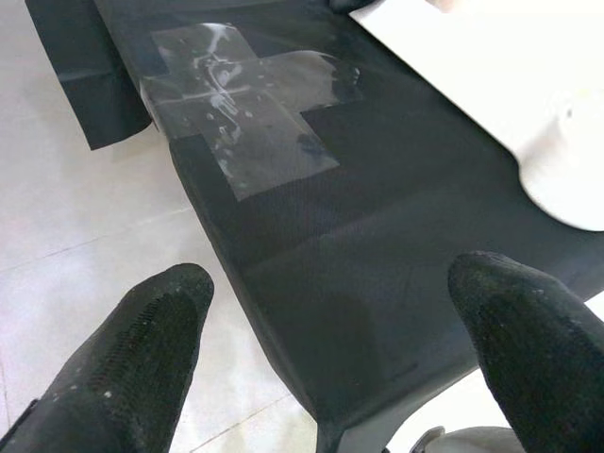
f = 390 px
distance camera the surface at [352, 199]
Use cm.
~22.5 centimeters.

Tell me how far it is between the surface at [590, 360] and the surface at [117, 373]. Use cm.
~7.5 centimeters.

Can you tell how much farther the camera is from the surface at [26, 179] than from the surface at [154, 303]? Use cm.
~92.8 centimeters.

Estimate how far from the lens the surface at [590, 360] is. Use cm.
~6.2 centimeters.

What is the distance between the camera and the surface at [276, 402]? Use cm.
~76.5 centimeters.

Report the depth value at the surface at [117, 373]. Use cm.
~6.2 centimeters.

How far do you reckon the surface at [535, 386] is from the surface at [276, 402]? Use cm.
~77.4 centimeters.

